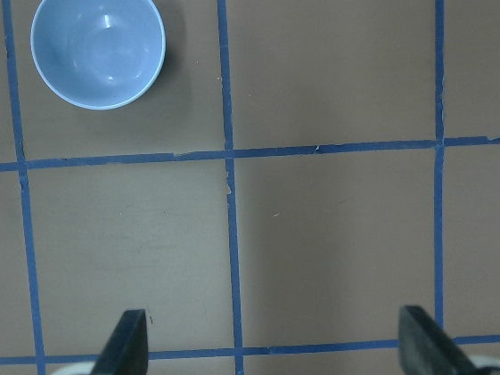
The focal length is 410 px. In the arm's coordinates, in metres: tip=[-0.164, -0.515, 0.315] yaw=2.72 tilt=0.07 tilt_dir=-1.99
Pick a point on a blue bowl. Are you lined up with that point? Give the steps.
Blue bowl: pixel (98, 40)
Where the gripper would land: (250, 205)
Error right in the image ≈ -0.164 m
Error up in the image ≈ 0.190 m
Image right, in the arm's axes = (cos(yaw), sin(yaw)) = (cos(2.72), sin(2.72)) = (-0.912, 0.409)
Image up, in the arm's axes = (-sin(yaw), cos(yaw)) = (-0.409, -0.912)
Move = error right * image right + error up * image up = -0.164 * (-0.912, 0.409) + 0.190 * (-0.409, -0.912) = (0.072, -0.240) m
Goal = tip + move = (-0.164, -0.515) + (0.072, -0.240) = (-0.092, -0.755) m
Length of the move = sqrt(0.072^2 + (-0.240)^2) = 0.251 m
Lined up (within 0.02 m)? 0.251 >= 0.02, so no
